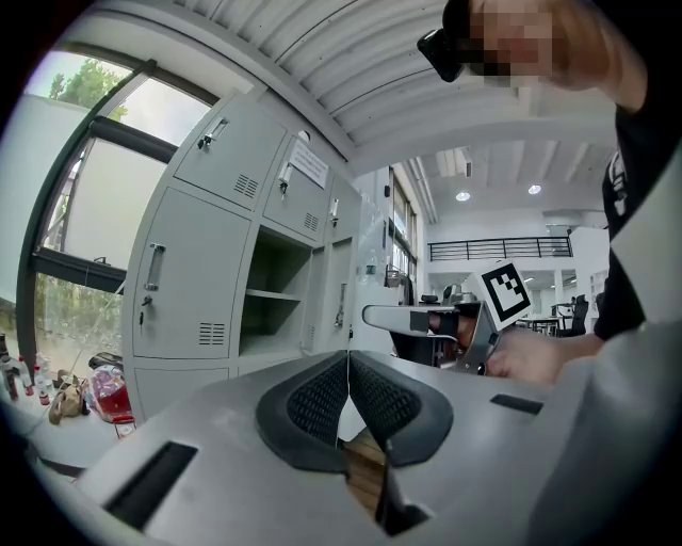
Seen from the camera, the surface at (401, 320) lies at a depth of 0.5 ft.
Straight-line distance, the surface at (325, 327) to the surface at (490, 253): 24.5 ft.
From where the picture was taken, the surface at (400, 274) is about 8.5 ft away.
